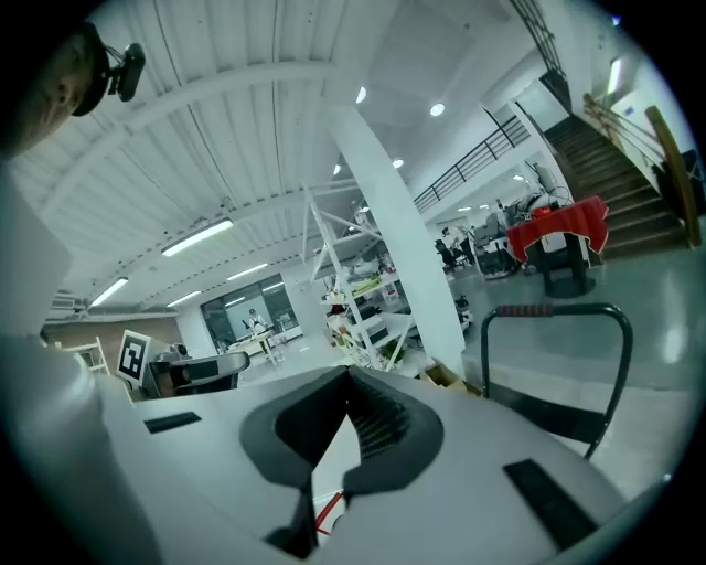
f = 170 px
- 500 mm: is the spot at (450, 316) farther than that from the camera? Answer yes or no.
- Yes
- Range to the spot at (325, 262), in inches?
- About 65.8 in
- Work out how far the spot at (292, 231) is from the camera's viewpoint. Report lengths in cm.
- About 398.0 cm
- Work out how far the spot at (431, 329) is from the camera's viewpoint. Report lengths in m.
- About 1.157 m
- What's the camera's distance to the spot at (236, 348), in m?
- About 3.241 m
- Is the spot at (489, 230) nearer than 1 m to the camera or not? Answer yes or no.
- No
